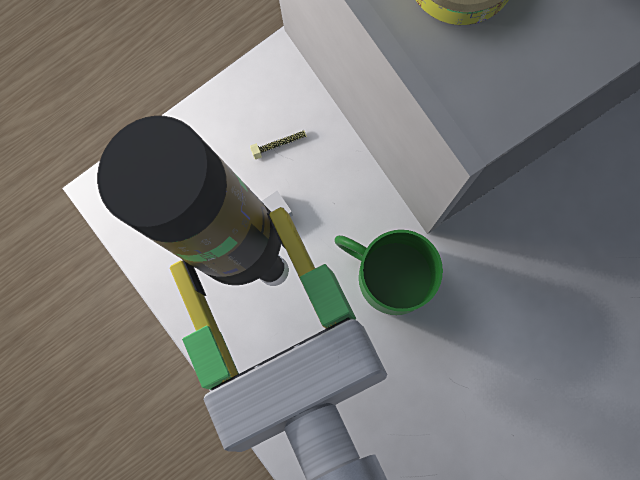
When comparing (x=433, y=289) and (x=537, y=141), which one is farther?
(x=537, y=141)

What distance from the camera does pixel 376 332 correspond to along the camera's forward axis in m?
0.97

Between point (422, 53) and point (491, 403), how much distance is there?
0.45 meters

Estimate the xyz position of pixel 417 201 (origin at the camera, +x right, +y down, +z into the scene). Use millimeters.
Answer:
(104, -41, 912)

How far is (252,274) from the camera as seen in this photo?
0.70 m

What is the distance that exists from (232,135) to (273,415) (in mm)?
458

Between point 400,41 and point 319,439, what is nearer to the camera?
point 319,439

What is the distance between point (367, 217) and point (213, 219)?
16.80 inches

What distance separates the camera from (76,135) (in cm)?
173.7

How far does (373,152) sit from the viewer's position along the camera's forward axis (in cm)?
97.5

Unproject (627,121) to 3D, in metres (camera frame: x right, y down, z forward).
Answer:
(0.356, -0.137, 0.993)

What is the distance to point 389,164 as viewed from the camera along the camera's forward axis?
0.93m

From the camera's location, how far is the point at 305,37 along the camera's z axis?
922 mm

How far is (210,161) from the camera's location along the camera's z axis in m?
0.56

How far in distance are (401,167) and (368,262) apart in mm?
143

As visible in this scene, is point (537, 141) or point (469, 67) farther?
point (537, 141)

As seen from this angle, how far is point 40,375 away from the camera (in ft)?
5.50
